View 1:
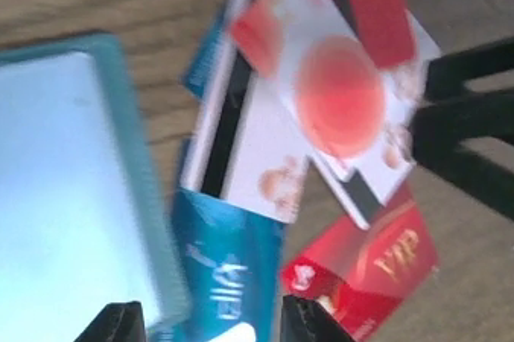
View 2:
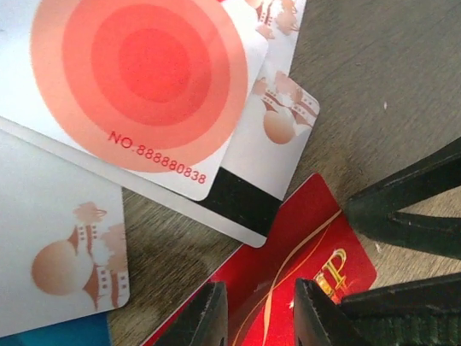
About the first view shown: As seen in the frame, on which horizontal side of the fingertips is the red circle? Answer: right
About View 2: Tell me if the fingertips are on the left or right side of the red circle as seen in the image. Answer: right
